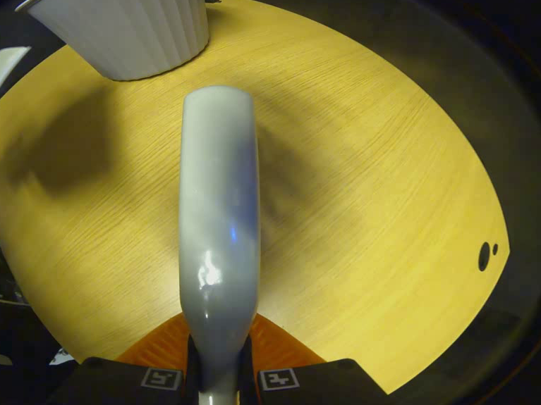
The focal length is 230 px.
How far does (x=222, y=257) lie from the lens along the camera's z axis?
91 mm

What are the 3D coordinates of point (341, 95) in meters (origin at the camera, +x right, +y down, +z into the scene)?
(0.072, -0.112, 0.183)

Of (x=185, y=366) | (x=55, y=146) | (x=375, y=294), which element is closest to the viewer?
(x=185, y=366)

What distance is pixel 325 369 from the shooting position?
0.064 meters

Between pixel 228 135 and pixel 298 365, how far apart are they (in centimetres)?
12.4

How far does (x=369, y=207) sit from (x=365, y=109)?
104 millimetres

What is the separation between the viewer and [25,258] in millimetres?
120

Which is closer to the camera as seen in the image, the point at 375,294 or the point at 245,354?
the point at 245,354

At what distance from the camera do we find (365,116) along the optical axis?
188 mm

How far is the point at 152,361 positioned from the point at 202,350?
2.5cm

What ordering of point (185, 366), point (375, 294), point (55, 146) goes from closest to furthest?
1. point (185, 366)
2. point (55, 146)
3. point (375, 294)

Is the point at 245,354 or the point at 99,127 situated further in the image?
the point at 99,127

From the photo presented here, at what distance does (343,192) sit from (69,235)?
0.243 meters

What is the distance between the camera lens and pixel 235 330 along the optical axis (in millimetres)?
85

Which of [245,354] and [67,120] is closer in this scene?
[245,354]

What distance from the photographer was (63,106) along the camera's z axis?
0.446 feet

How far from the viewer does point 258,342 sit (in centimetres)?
9.3

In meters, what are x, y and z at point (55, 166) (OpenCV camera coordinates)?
(-0.194, -0.044, 0.136)

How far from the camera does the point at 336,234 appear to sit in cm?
18.7

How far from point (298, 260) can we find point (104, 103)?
23.4 cm

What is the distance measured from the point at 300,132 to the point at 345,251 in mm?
119

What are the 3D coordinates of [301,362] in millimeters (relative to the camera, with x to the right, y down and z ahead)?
(20, 79, 77)

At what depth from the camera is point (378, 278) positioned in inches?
8.01
